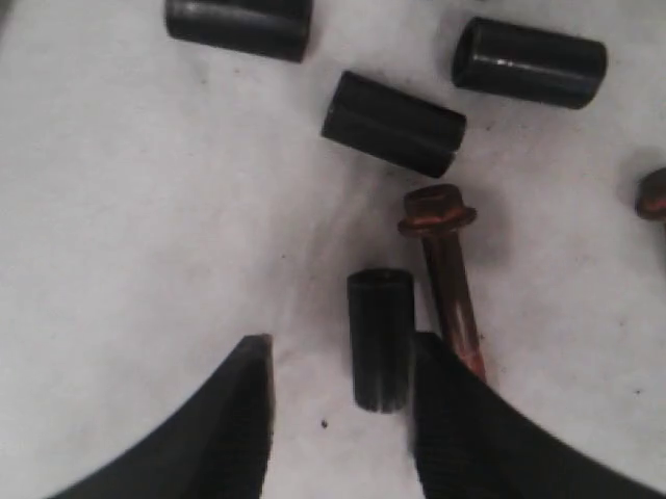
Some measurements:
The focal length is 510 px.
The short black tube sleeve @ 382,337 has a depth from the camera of 12.9 cm.
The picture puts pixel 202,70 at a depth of 13.4 cm.
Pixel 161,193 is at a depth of 13.7 cm.
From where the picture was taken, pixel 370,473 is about 15.0 cm away.
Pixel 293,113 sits 13.6 cm from the camera.
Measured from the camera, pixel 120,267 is 13.8 cm away.
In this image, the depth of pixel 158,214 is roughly 13.7 cm.
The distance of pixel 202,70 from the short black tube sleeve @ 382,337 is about 8.3 cm.
